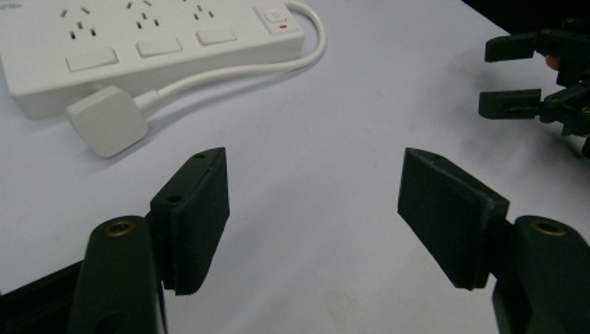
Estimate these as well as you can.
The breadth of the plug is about 3.6 cm.
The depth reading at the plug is 18.2 cm.
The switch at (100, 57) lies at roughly 20.2 cm from the camera.
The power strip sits 20.6 cm from the camera.
